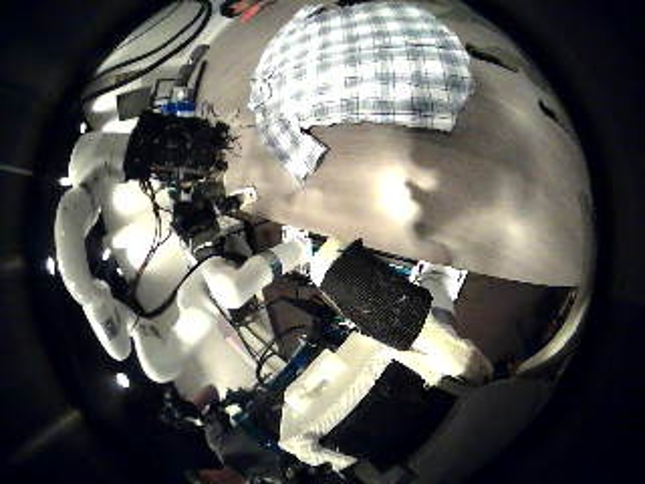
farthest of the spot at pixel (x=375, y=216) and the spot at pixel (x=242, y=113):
the spot at pixel (x=242, y=113)
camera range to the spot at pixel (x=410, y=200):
24 cm
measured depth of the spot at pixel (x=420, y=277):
33 cm
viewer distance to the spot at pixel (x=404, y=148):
21 cm
